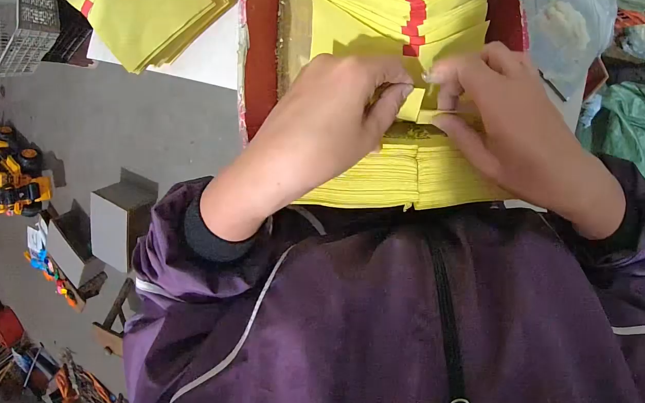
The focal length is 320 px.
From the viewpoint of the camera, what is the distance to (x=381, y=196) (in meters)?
0.267

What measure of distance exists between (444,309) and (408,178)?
11.7 cm

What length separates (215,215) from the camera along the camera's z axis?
0.210m

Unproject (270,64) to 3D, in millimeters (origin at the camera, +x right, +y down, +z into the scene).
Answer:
(-65, -156, 340)

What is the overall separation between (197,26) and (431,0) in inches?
11.37

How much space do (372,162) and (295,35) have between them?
21.1 cm

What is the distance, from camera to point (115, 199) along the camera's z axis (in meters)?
0.921

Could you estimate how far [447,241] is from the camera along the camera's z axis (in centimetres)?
24.4

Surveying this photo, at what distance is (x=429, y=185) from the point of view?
26.0 centimetres

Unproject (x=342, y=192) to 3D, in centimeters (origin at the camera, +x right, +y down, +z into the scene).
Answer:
(1.7, -0.8, 26.8)

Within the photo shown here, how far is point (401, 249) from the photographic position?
0.242 meters

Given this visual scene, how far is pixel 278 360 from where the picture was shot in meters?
0.179

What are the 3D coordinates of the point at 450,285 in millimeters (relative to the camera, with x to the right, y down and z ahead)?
(85, 60, 200)

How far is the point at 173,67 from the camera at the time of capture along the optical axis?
0.382 metres

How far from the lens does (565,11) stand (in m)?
0.271
